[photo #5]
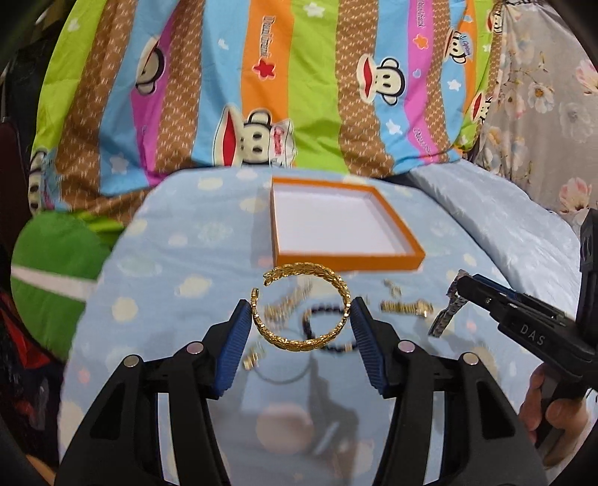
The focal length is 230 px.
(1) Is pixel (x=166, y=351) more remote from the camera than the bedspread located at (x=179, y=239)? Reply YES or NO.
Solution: NO.
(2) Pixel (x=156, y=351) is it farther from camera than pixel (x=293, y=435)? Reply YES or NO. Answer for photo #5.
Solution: YES.
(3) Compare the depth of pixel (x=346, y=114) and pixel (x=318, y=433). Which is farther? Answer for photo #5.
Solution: pixel (x=346, y=114)
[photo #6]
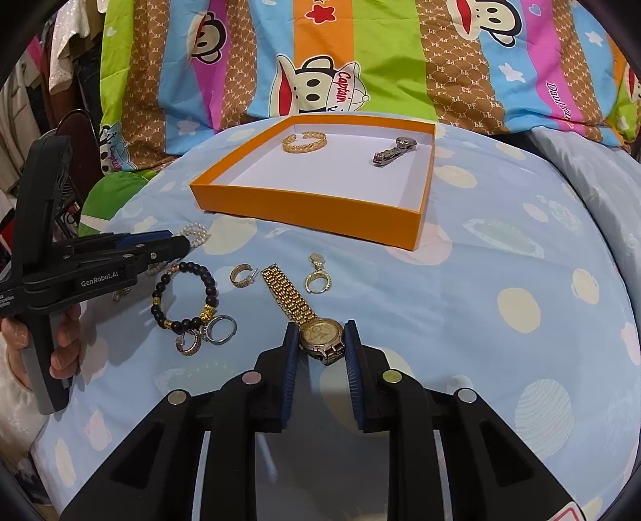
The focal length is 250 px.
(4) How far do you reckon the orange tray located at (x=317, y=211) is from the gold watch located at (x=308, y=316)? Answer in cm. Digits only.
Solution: 7.4
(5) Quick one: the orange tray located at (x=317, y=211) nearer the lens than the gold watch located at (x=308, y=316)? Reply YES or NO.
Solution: NO.
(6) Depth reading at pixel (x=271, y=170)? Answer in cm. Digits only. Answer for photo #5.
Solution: 48.6
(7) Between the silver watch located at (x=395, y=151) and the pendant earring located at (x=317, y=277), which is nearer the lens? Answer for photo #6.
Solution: pendant earring
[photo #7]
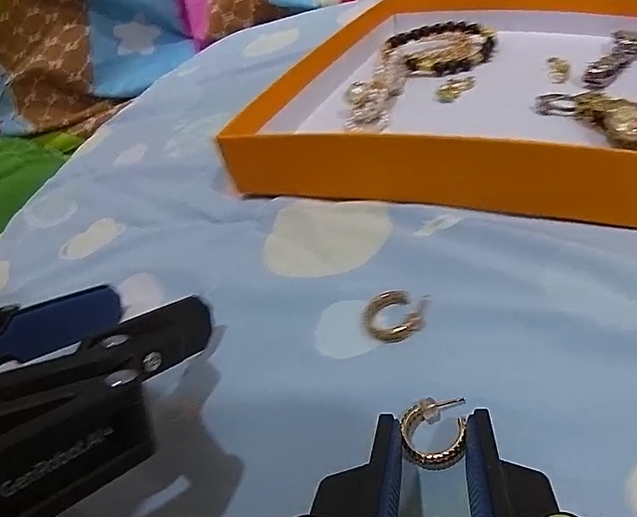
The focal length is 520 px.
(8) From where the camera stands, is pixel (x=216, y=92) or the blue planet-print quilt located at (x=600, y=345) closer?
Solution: blue planet-print quilt located at (x=600, y=345)
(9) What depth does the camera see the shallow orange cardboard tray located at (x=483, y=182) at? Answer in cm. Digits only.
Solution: 17.6
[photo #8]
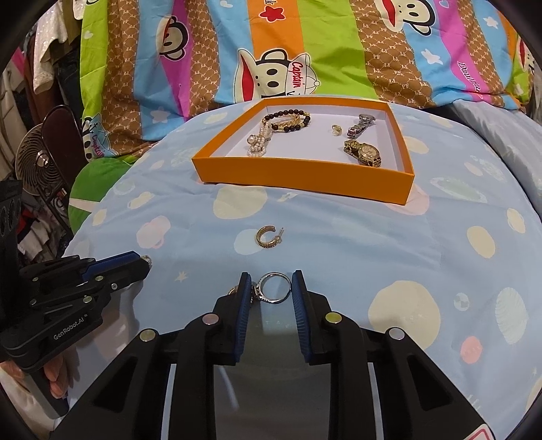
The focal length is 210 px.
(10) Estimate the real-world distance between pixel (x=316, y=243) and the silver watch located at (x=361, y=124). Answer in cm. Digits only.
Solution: 20.8
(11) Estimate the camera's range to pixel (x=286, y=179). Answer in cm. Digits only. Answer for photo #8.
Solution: 17.8
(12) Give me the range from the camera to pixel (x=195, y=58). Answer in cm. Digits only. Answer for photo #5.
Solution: 41.9
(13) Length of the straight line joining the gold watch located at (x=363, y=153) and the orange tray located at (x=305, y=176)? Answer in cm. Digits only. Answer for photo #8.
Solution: 7.3
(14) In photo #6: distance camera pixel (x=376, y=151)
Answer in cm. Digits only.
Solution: 26.4
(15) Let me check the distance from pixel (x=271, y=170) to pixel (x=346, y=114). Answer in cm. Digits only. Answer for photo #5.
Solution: 30.6
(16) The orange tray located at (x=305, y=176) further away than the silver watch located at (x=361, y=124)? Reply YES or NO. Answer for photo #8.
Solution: NO.
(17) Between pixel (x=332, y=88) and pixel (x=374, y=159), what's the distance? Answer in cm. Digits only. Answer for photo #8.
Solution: 34.9
